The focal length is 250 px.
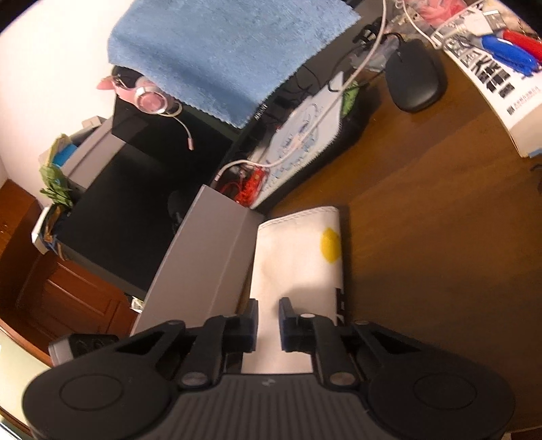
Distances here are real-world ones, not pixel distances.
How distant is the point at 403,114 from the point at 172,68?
402 mm

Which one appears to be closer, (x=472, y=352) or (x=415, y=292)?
(x=472, y=352)

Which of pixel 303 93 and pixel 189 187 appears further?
pixel 189 187

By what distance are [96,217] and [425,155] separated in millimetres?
672

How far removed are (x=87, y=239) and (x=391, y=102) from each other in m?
0.67

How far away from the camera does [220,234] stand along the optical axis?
1.201 feet

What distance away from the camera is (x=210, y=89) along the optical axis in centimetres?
38.6

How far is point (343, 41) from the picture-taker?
12.91 inches

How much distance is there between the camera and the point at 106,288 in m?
2.13

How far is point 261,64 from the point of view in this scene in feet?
1.17

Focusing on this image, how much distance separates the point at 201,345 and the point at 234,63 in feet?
1.52

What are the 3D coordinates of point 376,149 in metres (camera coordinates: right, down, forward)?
(0.101, -0.091, 0.211)

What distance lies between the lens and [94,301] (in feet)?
6.58

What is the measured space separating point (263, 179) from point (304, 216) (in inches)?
8.26

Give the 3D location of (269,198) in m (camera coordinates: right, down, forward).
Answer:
(0.000, -0.071, 0.374)

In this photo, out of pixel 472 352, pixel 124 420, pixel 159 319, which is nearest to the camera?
pixel 124 420

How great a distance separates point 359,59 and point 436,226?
348 millimetres

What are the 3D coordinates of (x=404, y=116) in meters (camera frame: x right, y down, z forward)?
(0.126, -0.120, 0.188)

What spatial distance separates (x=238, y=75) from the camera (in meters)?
0.38

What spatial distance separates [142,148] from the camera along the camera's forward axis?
0.60 metres

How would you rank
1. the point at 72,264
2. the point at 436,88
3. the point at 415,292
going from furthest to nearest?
the point at 72,264 → the point at 436,88 → the point at 415,292

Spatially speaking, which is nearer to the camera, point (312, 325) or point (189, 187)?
point (312, 325)

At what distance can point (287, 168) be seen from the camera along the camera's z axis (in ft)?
1.06
